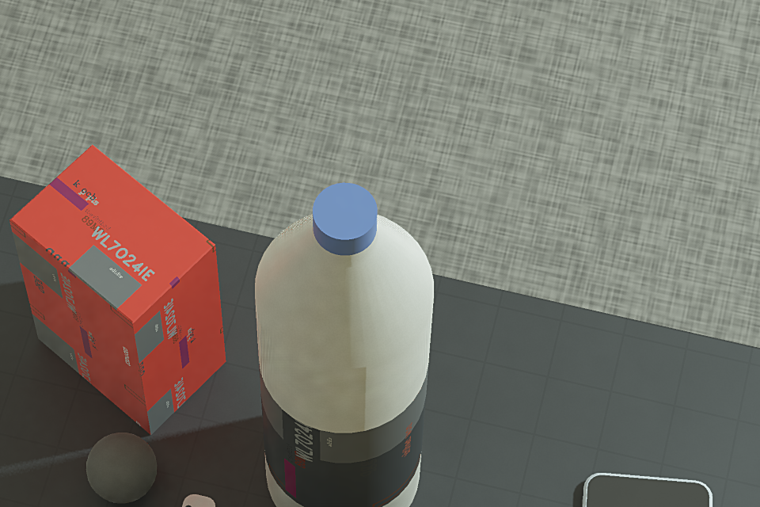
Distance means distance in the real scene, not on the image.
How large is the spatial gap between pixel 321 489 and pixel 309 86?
133.4 cm

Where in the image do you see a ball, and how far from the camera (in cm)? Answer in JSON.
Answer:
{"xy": [121, 467], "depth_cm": 138.3}

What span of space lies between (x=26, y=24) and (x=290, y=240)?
5.008 feet

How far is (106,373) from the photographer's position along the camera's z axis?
140.8cm

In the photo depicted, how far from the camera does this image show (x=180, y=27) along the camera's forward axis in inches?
105.10

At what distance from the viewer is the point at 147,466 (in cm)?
139.1

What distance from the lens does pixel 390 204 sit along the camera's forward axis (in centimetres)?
257.4

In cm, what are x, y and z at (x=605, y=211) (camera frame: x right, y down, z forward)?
(23.3, -4.3, 257.4)

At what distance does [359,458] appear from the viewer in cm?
129.9

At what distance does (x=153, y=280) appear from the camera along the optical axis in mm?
1314

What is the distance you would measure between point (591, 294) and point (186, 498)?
3.831 ft

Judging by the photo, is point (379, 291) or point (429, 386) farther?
point (429, 386)

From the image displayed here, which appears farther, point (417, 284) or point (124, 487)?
point (124, 487)

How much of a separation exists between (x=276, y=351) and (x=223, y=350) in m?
0.228

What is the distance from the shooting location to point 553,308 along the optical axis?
1476 mm

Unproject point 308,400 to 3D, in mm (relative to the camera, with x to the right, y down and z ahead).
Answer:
(-36, 73, 1241)

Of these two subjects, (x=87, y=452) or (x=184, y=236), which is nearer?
(x=184, y=236)

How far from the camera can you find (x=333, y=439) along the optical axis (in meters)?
1.275
